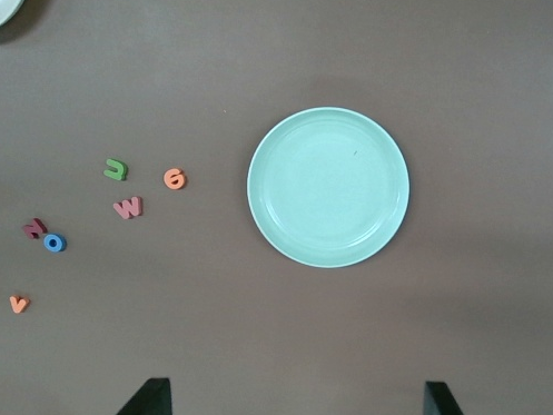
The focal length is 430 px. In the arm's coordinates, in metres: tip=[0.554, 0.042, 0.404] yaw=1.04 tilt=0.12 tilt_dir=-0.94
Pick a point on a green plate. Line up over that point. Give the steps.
Green plate: pixel (327, 186)
Where the gripper would land: (333, 209)
Error right in the image: about -0.007 m
Error up in the image: about 0.030 m
Image right, in the arm's axes = (cos(yaw), sin(yaw)) = (cos(1.04), sin(1.04)) = (0.506, 0.862)
Image up, in the arm's axes = (-sin(yaw), cos(yaw)) = (-0.862, 0.506)
Move = error right * image right + error up * image up = -0.007 * (0.506, 0.862) + 0.030 * (-0.862, 0.506) = (-0.029, 0.009) m
New position = tip + move = (0.554, 0.042) + (-0.029, 0.009) = (0.525, 0.051) m
Distance to move = sqrt((-0.029)^2 + 0.009^2) = 0.030 m
Lined up before moving (within 0.02 m)? 0.030 >= 0.02, so no
